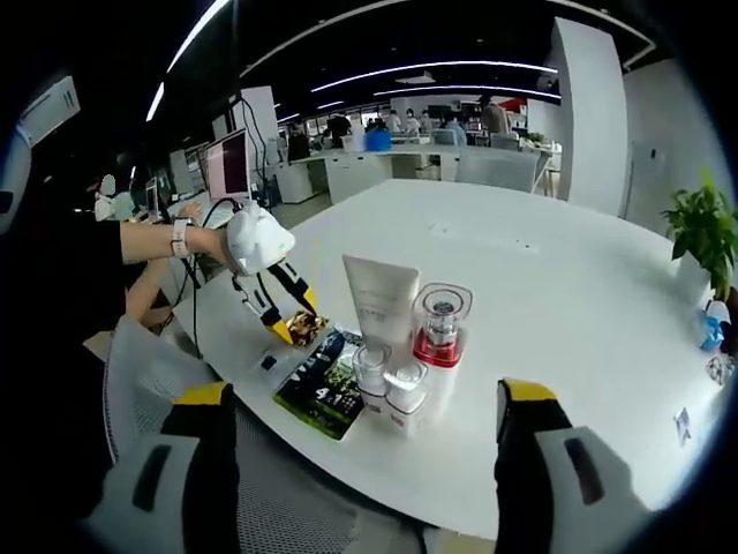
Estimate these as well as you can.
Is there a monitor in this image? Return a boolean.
True
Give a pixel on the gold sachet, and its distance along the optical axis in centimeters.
(x=306, y=329), 37 centimetres
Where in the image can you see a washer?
Washer not visible.
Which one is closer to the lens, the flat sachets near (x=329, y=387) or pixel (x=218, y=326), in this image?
flat sachets near (x=329, y=387)
